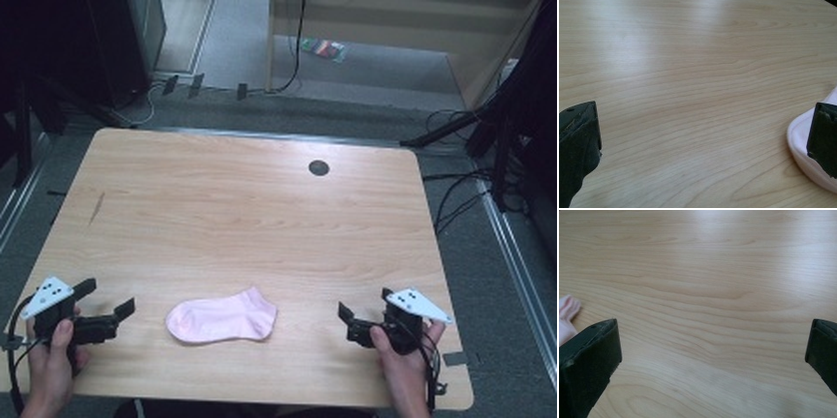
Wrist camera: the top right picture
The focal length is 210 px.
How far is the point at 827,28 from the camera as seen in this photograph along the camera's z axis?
44.3 cm

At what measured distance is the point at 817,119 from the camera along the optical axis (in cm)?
8.4

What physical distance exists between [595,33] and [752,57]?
182 millimetres

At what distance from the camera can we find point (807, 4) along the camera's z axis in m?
0.54

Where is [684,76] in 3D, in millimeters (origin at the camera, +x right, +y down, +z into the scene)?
(-13, -26, 201)

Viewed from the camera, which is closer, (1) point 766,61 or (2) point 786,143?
(2) point 786,143

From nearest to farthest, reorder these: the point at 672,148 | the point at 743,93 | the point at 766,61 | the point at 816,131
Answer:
1. the point at 816,131
2. the point at 672,148
3. the point at 743,93
4. the point at 766,61

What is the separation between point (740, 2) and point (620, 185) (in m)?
0.40

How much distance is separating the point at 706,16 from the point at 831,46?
0.22 meters

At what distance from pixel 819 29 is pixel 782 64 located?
0.21 meters

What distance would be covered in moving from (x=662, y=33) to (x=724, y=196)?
19.0 centimetres

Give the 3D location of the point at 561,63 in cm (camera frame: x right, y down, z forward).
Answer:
(-11.3, -3.4, 16.6)

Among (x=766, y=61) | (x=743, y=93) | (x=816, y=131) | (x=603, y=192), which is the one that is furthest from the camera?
(x=766, y=61)

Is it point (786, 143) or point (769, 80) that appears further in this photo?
point (769, 80)

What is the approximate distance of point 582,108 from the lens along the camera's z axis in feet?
0.25

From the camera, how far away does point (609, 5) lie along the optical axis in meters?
0.26

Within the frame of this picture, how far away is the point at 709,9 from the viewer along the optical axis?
0.34 m

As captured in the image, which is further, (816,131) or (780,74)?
(780,74)

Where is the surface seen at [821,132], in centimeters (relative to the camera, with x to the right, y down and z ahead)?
(4.7, 1.1, 8.3)

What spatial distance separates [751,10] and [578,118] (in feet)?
1.27

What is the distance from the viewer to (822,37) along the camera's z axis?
1.299 ft

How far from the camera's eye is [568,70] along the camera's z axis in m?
0.16

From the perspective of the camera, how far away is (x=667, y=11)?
0.29 m
